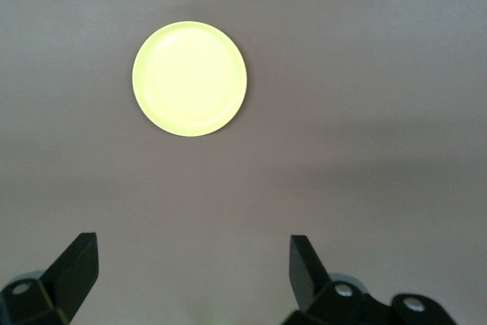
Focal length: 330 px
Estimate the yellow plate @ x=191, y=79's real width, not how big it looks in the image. From the image, the width of the yellow plate @ x=191, y=79 is estimated at 7.4 in.
